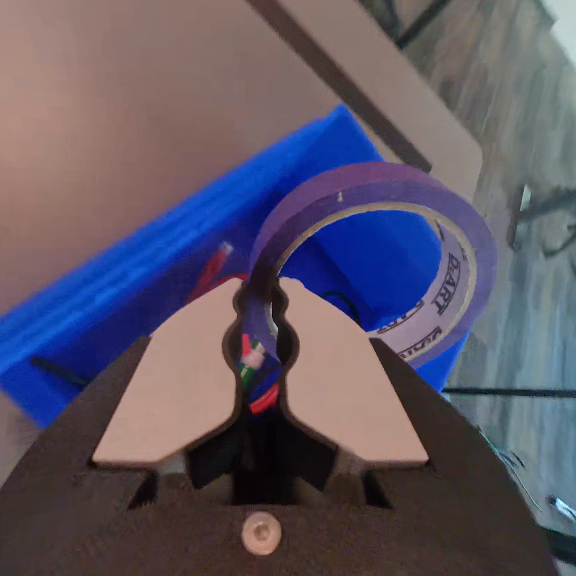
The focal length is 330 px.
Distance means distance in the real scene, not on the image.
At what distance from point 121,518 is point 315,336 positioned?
63mm

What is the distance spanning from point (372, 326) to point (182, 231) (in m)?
0.25

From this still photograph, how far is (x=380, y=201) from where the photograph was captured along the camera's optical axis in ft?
0.39

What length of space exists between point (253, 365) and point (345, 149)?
0.20m

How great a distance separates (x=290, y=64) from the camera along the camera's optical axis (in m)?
0.41

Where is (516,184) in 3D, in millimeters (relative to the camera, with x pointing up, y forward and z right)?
(677, 2393, 1493)

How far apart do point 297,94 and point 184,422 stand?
0.43 metres

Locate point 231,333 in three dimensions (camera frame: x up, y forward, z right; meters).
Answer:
(-0.014, 0.096, -0.017)

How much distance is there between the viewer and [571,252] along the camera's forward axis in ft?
8.47

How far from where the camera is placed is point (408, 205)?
120mm

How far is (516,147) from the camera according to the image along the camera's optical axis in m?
2.54

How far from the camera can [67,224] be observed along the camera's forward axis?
0.778 ft

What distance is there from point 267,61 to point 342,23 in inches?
7.01

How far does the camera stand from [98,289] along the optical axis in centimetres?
17.1

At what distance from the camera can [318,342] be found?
0.09 m

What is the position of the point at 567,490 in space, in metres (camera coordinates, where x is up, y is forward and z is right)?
(-1.076, 1.823, 1.450)

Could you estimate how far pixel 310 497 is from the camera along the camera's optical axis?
0.738 feet

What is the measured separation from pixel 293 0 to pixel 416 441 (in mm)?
550
